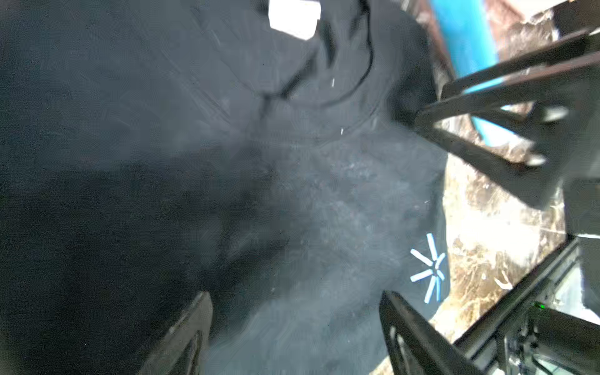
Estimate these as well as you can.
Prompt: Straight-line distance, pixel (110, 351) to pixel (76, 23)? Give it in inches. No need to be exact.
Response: roughly 6 inches

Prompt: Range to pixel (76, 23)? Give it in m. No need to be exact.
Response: About 0.10 meters.

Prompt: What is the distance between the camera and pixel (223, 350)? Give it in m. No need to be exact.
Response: The depth is 0.12 meters.

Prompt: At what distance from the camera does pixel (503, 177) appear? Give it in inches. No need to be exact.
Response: That's 4 inches.

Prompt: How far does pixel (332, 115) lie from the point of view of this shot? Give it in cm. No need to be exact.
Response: Around 15 centimeters.

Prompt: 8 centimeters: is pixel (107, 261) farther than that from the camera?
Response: yes

